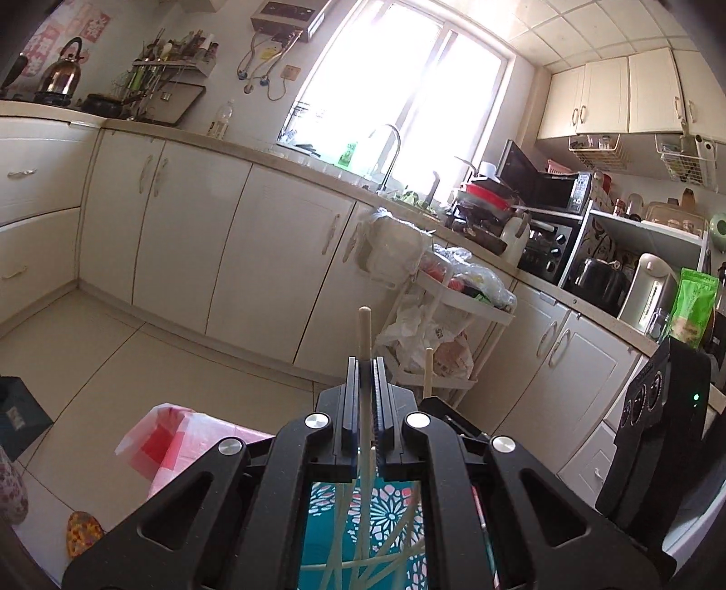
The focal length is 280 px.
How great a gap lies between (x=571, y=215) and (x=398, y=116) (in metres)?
1.059

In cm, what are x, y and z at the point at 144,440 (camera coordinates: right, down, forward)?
(-30.3, 20.3, 26.3)

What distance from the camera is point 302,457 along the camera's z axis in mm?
64

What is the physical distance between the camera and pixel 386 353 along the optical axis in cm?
89.7

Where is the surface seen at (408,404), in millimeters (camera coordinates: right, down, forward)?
(17, 38, 91)

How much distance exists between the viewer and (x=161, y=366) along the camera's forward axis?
784 mm

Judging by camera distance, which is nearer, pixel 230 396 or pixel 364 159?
pixel 230 396

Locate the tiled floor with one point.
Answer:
(90, 345)

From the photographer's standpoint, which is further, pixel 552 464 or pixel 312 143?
pixel 312 143

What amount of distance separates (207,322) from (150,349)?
262mm

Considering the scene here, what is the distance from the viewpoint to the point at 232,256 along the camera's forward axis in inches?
34.77

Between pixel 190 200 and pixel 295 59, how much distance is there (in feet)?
3.264

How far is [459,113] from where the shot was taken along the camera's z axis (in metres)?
1.376

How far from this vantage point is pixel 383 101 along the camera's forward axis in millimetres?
1302

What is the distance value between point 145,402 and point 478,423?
121.6 cm

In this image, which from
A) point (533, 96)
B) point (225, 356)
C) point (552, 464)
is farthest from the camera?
point (533, 96)

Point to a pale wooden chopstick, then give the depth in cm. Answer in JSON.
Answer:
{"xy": [365, 336], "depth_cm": 13.8}

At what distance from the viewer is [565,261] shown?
3.267ft

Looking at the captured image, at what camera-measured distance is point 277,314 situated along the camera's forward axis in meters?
0.980
